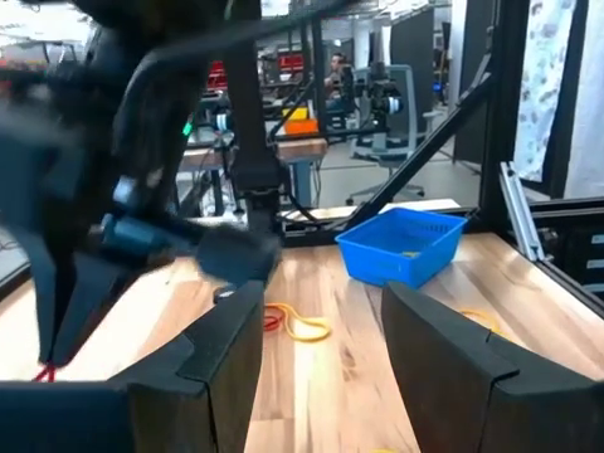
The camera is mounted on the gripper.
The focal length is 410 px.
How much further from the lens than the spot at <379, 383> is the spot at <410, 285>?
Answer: Roughly 12.4 cm
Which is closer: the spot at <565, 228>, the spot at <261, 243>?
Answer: The spot at <261, 243>
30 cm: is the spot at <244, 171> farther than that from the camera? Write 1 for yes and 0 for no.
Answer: 1
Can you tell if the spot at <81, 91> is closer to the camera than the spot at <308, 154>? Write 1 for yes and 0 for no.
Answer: 1
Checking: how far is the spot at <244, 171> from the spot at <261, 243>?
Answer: Roughly 42.4 cm
